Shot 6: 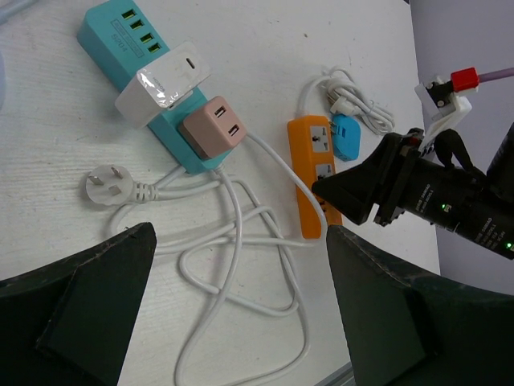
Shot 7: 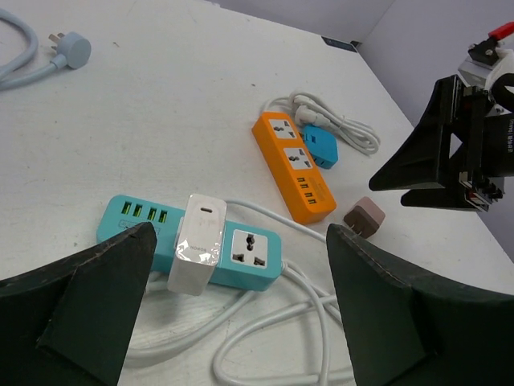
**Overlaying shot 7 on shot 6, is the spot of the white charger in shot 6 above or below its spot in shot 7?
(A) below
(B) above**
B

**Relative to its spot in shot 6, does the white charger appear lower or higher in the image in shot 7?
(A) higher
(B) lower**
B

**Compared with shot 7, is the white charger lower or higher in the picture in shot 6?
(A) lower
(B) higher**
B

